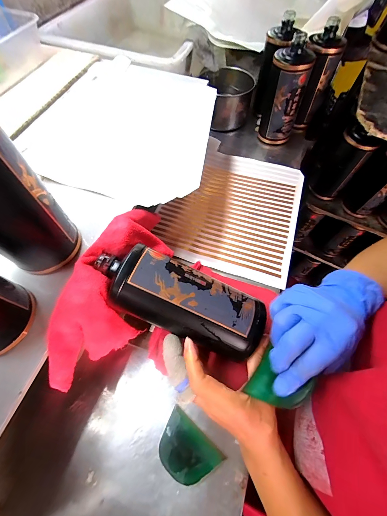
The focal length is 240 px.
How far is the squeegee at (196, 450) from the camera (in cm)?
29.3
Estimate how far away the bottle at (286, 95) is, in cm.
52.8
